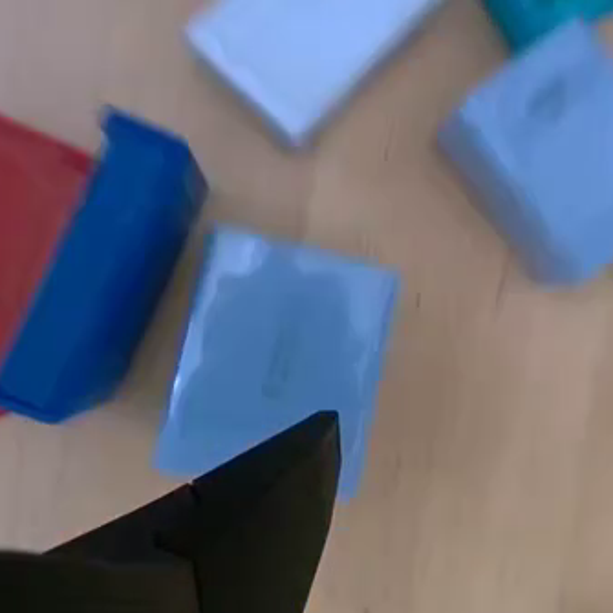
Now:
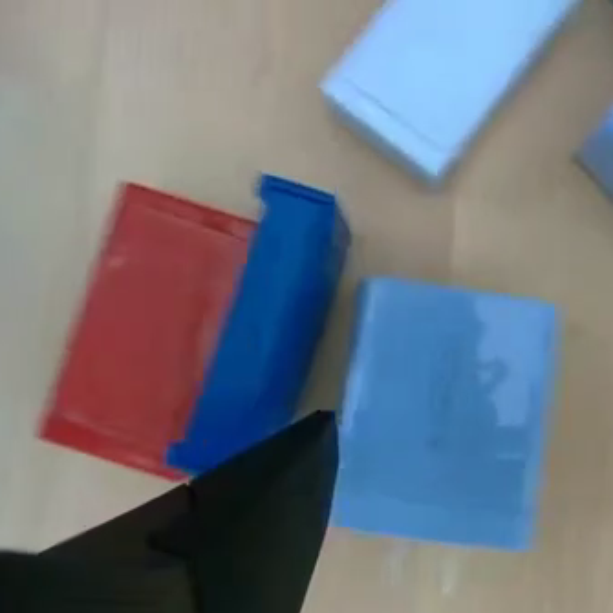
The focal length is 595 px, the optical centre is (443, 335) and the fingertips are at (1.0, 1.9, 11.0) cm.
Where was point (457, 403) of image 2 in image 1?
[298, 359]
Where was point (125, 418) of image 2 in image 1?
out of view
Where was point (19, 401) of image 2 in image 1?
out of view
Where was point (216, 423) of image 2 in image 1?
[40, 359]
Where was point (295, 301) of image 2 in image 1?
[139, 243]
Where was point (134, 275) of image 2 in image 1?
out of view
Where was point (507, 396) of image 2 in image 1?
[347, 356]
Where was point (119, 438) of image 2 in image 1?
out of view
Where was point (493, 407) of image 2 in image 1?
[332, 365]
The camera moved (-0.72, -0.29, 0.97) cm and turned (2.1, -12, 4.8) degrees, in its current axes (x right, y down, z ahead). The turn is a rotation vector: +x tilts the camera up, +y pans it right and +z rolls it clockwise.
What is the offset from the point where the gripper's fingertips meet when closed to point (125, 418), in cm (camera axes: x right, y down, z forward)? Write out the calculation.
Same point in image 1: out of view, so can't triangulate
Estimated depth ≈ 12.9 cm
Right of the camera = (x - centre x) × depth / focal length = (125 - 443) × 12.9 / 595 = -6.9 cm
Down from the camera = (y - centre y) × depth / focal length = (418 - 335) × 12.9 / 595 = 1.8 cm
From the fingertips = (right, down, depth) - fingertips = (-6.9, 1.8, 12.9) - (1.0, 1.9, 11.0) = (-7.9, -0.1, 1.9) cm
Between the fingers? no
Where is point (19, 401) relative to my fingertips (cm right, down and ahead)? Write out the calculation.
Same point in image 1: out of view, so can't triangulate
Estimated depth ≈ 15.0 cm
Right of the camera = (x - centre x) × depth / focal length = (19 - 443) × 15.0 / 595 = -10.7 cm
Down from the camera = (y - centre y) × depth / focal length = (401 - 335) × 15.0 / 595 = 1.7 cm
From the fingertips = (right, down, depth) - fingertips = (-10.7, 1.7, 15.0) - (1.0, 1.9, 11.0) = (-11.7, -0.2, 4.0) cm
Between the fingers? no
